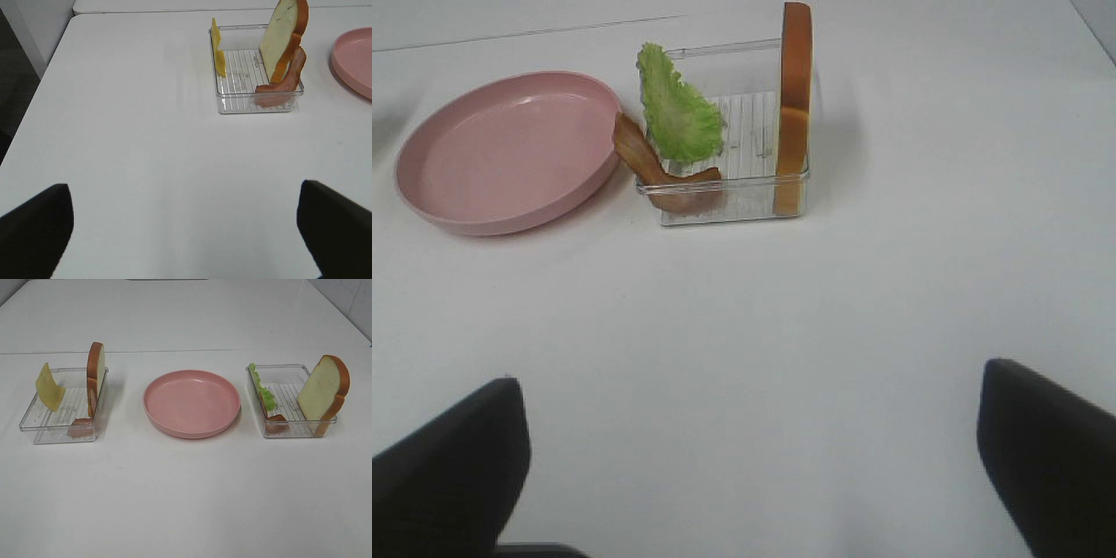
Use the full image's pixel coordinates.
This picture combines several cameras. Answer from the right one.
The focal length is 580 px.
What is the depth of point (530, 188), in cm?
51.2
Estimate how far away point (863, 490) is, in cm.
32.0
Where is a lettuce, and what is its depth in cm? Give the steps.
Position in the image: (676, 111)
Opposite edges: (639, 78), (711, 157)
Size in the image = √((711 - 639)² + (157 - 78)²) = 107 px
Physical size ≈ 9.0 cm
Distance = focal length × physical size / size in the image = 580 × 9.0 / 107 = 48.8 cm
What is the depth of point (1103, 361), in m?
0.348
